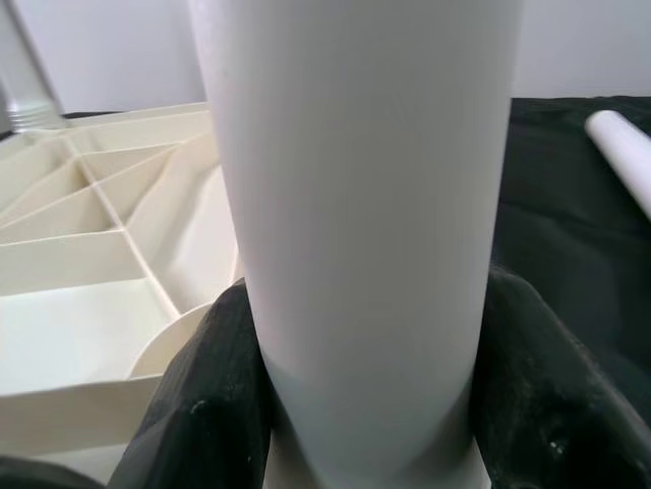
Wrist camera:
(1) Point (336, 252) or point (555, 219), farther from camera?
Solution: point (555, 219)
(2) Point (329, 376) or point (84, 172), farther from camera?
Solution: point (84, 172)
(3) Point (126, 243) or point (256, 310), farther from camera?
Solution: point (126, 243)
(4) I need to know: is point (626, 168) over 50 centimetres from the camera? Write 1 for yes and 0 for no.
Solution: 0
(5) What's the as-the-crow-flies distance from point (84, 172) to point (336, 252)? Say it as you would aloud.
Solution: thirty-five centimetres
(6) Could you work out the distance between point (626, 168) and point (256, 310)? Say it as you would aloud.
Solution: thirty-two centimetres
